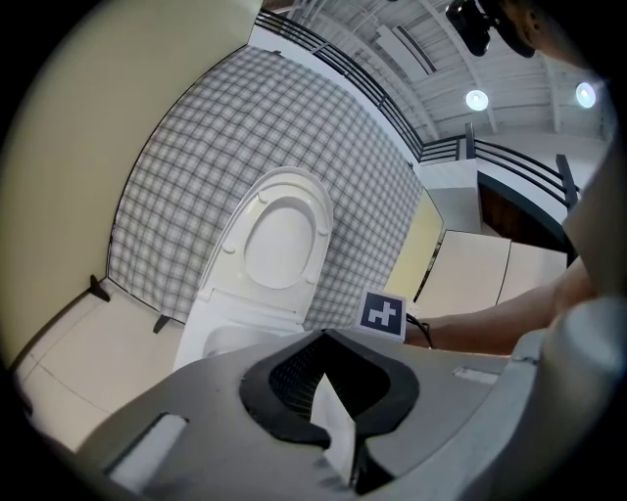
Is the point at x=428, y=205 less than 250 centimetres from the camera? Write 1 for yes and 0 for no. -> 1
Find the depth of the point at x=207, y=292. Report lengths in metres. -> It's about 0.372 metres away.
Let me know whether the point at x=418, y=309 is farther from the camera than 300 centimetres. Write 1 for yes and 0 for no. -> 0
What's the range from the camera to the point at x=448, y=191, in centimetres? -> Roughly 170.3 centimetres from the viewpoint.
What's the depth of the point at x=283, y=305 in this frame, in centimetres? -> The camera is 50.0 centimetres from the point at x=283, y=305.
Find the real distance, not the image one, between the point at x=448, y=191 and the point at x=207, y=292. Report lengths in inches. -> Straight line: 113.3 inches.
